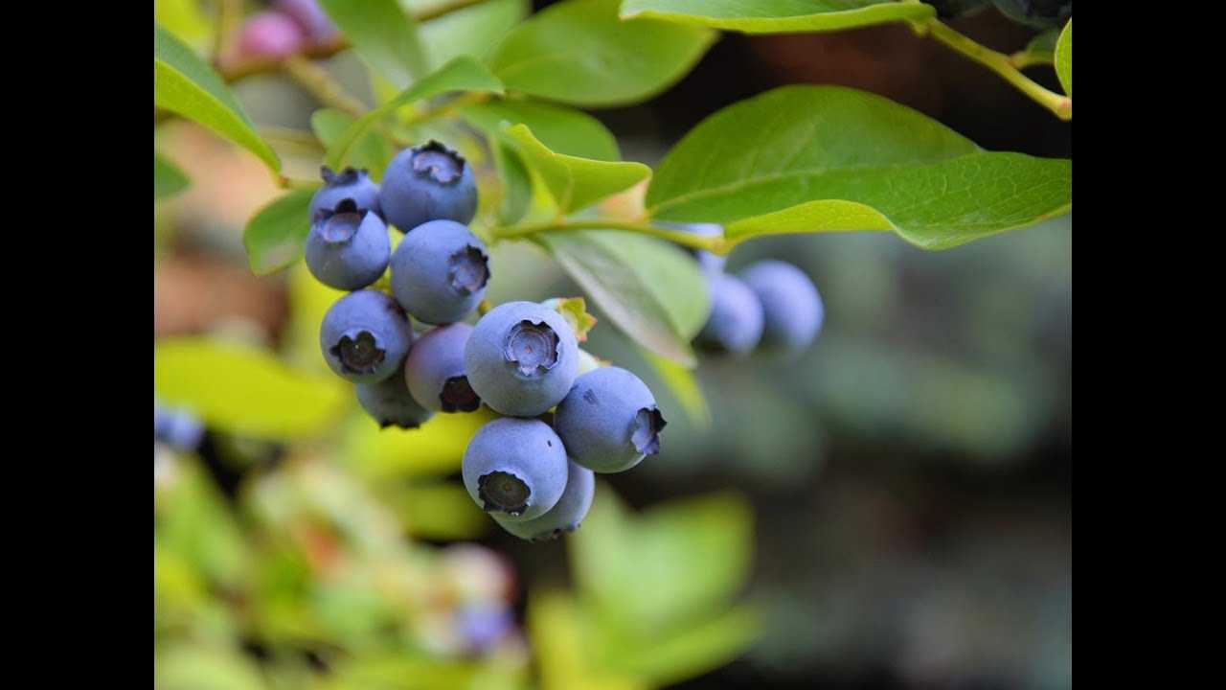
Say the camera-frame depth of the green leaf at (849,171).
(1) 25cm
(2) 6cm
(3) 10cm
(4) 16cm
1
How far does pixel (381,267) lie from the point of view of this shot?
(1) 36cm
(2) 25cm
2
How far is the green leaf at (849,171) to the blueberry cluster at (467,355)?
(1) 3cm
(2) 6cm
2
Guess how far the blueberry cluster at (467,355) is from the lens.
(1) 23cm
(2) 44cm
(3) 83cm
1
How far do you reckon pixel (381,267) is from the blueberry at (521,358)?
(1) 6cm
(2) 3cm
2
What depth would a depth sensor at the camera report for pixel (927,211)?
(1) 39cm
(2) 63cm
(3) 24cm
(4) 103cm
3
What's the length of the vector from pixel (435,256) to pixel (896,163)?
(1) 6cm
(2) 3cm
1
